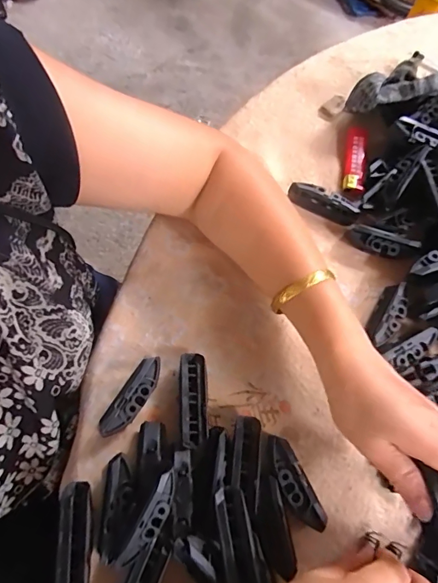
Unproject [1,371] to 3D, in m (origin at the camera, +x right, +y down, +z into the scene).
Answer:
(-0.153, 0.056, 0.277)

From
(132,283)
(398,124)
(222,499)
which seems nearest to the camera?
(222,499)

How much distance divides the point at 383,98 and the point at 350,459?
349mm

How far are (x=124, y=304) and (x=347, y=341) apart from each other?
0.191 m

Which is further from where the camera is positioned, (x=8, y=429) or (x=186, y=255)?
(x=186, y=255)

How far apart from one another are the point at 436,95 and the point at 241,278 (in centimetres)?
27.2

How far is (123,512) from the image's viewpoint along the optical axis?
11.23 inches

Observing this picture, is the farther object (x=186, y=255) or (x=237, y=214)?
(x=186, y=255)

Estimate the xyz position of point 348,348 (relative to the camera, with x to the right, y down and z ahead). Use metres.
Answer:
(0.090, 0.040, 0.279)

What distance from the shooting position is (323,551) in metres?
0.299

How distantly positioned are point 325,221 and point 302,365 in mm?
149

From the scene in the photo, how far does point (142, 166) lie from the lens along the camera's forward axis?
28.8 cm

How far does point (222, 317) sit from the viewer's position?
35.9 cm

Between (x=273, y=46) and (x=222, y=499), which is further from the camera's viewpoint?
(x=273, y=46)

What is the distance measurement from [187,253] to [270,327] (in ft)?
0.341

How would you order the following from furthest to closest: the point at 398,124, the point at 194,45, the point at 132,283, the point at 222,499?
1. the point at 194,45
2. the point at 398,124
3. the point at 132,283
4. the point at 222,499

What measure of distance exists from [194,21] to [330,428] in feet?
5.364

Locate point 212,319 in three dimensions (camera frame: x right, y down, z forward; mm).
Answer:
(-6, 26, 358)

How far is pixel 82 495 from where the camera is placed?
0.937ft

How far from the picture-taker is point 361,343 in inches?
11.18

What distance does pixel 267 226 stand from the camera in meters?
0.314

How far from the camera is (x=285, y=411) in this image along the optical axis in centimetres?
33.4

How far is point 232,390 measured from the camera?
1.106 ft
